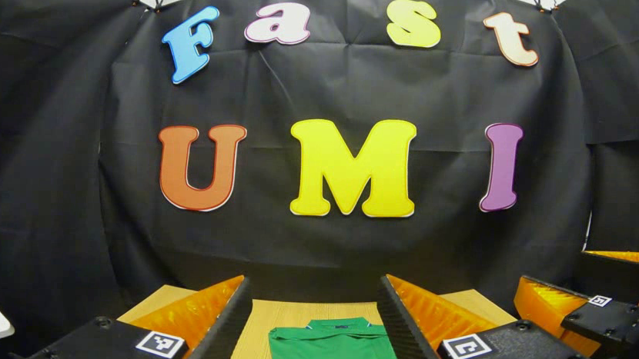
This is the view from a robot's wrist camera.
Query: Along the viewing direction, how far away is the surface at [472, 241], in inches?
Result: 25.0 in
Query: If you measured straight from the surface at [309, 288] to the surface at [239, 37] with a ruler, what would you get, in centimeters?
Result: 93.7 cm
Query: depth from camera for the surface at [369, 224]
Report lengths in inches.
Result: 26.2 in
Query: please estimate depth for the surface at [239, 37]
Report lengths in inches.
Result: 25.6 in
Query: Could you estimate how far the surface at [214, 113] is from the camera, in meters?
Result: 0.668 m
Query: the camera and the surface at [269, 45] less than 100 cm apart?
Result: yes
